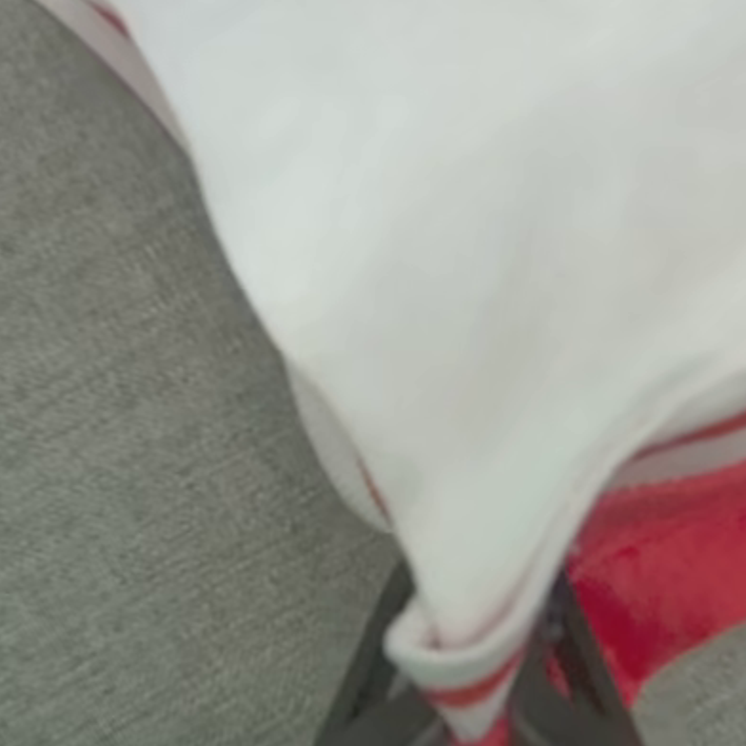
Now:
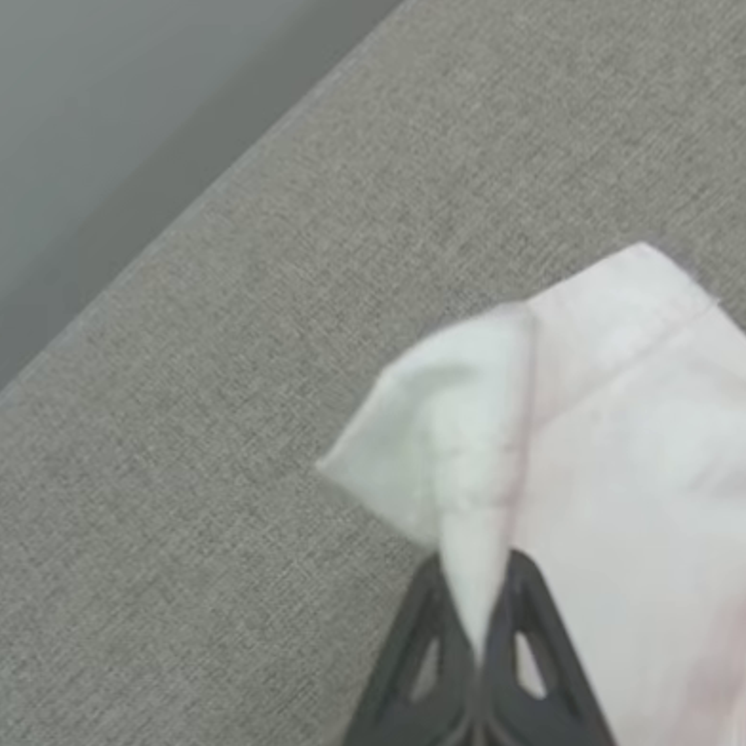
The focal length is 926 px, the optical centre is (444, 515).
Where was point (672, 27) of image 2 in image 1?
out of view
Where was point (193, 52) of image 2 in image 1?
out of view
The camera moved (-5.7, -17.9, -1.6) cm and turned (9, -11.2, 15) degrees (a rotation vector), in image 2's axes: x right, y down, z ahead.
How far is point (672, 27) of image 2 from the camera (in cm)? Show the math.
Match in image 1: out of view, so can't triangulate
Estimated depth ≈ 23.6 cm
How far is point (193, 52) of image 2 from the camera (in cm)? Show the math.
Match in image 1: out of view, so can't triangulate
Estimated depth ≈ 42.9 cm
